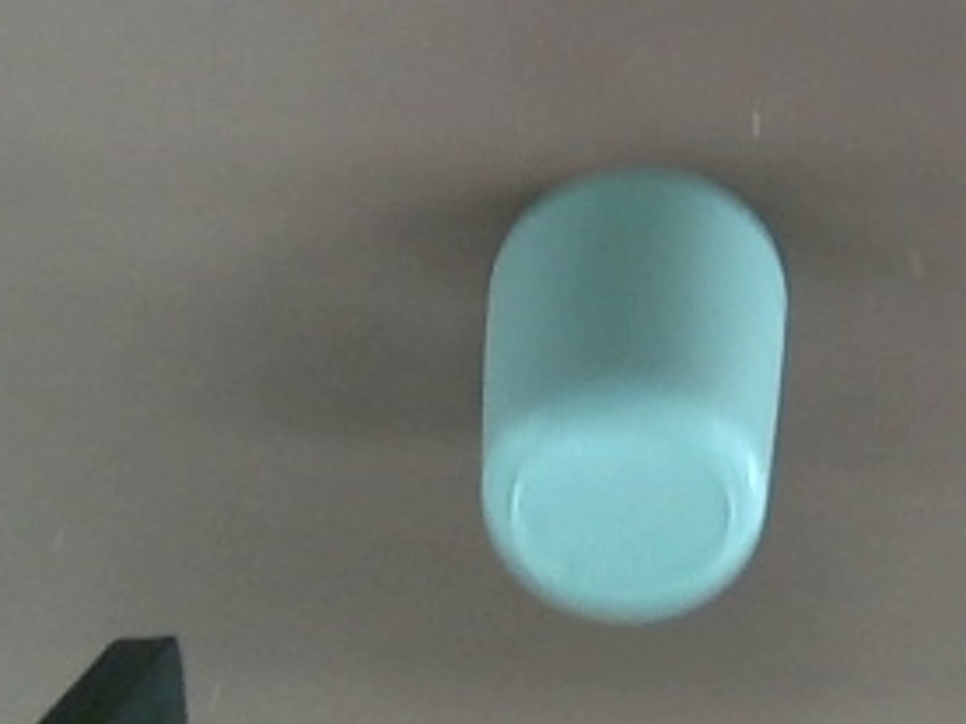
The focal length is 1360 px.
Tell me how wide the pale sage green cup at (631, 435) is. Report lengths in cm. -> About 6.2 cm
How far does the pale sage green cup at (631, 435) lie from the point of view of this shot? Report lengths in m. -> About 0.249 m
